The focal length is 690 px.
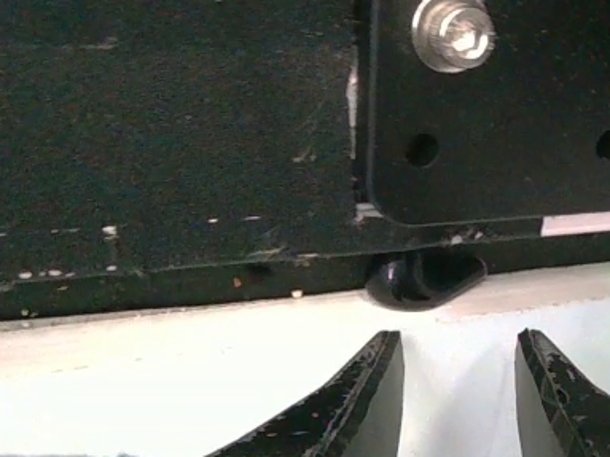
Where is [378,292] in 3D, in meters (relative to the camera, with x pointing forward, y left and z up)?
(0.153, -0.017, -0.014)

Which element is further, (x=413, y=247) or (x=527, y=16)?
(x=413, y=247)

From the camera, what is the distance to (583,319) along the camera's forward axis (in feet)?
0.531

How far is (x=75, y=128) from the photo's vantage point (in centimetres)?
12.0

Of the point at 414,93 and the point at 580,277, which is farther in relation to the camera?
the point at 580,277

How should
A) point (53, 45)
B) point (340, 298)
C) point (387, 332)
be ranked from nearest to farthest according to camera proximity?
1. point (53, 45)
2. point (387, 332)
3. point (340, 298)

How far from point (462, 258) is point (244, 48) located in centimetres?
6.8

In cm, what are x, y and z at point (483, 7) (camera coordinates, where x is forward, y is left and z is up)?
(11.3, -3.0, 3.7)

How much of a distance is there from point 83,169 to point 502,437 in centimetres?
11.7

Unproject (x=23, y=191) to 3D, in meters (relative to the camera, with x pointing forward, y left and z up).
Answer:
(0.122, 0.044, 0.006)

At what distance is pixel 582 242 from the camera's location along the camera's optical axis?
16.7 cm

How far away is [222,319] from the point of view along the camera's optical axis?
0.153m

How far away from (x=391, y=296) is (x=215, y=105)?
0.188 feet

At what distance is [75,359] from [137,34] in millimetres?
63

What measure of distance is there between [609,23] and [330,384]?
0.269 feet

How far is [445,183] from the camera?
0.126 m

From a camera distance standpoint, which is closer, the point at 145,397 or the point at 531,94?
the point at 531,94

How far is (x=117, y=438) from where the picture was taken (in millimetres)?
147

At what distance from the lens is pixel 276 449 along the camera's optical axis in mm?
84

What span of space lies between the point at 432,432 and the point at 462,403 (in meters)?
0.010

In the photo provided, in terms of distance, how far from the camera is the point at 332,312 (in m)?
0.155

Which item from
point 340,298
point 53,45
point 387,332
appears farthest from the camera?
point 340,298

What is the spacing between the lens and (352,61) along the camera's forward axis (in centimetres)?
12.4
